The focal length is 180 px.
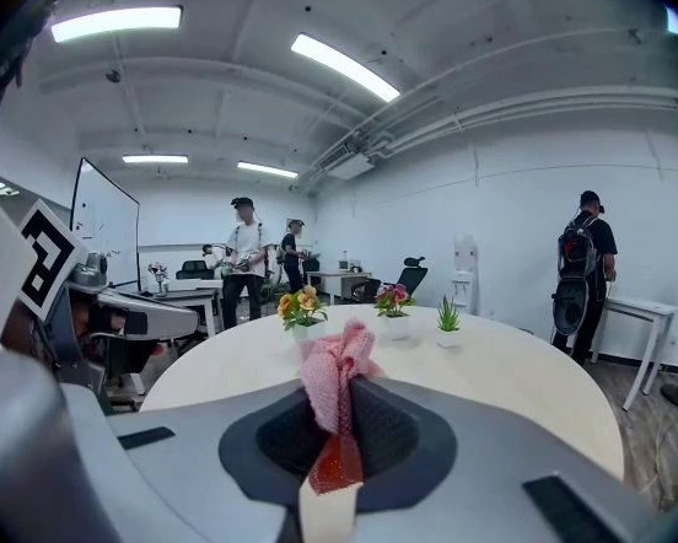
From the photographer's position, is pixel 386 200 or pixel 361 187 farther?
pixel 361 187

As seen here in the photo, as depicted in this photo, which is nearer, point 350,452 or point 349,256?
point 350,452

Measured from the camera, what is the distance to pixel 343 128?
312.0 cm

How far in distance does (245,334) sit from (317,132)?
13.168 feet

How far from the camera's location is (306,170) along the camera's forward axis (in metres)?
4.007

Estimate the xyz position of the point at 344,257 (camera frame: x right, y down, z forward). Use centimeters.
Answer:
(13.6, -34.8, 456.2)

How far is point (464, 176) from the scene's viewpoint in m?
2.286

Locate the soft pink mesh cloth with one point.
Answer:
[339,369]

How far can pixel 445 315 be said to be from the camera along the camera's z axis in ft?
1.386

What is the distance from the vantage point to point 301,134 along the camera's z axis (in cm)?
328.5

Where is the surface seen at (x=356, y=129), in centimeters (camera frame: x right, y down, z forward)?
(27.7, -227.3, 259.2)

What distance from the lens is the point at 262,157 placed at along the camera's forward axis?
3.802 m

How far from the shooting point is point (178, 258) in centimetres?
348.1

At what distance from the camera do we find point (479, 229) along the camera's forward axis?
2166 millimetres

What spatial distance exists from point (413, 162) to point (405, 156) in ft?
0.763

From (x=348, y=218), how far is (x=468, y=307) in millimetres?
3266

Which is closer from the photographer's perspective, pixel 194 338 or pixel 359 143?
pixel 194 338

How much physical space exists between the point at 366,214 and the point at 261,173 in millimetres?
2906
